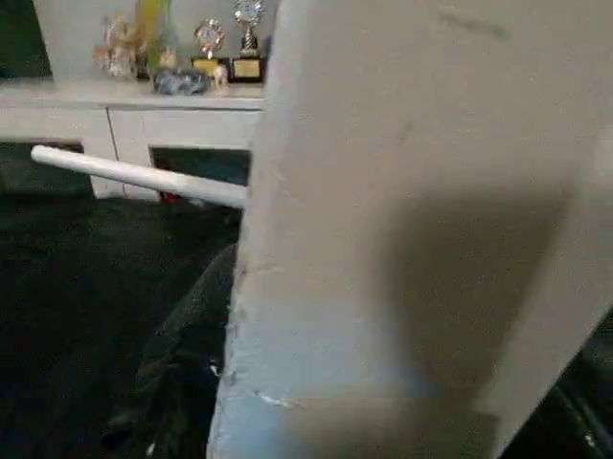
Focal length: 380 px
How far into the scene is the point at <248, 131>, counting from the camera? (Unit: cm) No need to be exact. 55
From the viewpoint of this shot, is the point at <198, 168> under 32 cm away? No
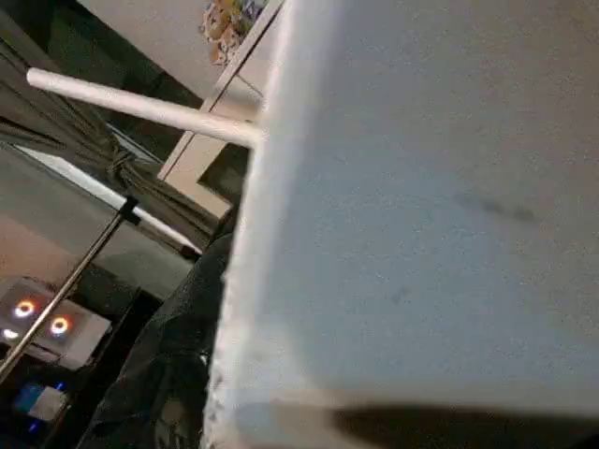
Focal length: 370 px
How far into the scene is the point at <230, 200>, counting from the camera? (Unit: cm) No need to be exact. 89
